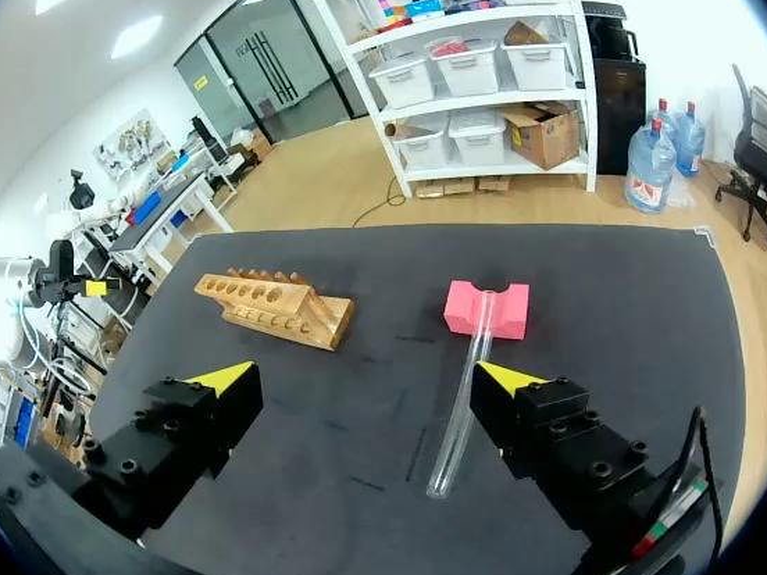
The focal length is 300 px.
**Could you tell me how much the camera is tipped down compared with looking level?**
47°

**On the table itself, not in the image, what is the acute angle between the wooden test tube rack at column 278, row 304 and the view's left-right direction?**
19°

